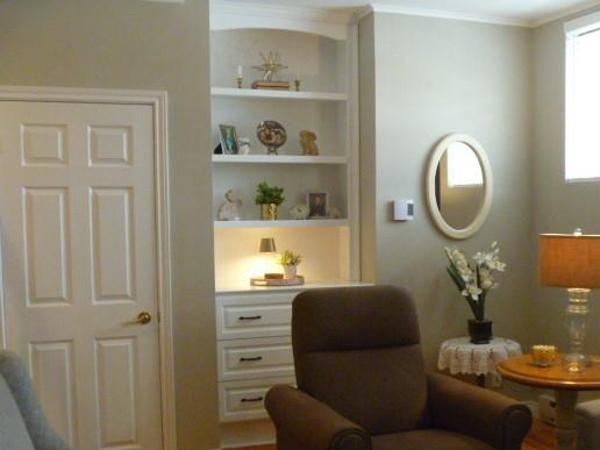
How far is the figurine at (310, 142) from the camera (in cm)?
490.4
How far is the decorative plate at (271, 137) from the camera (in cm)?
476.0
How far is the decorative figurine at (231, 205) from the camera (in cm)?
473.7
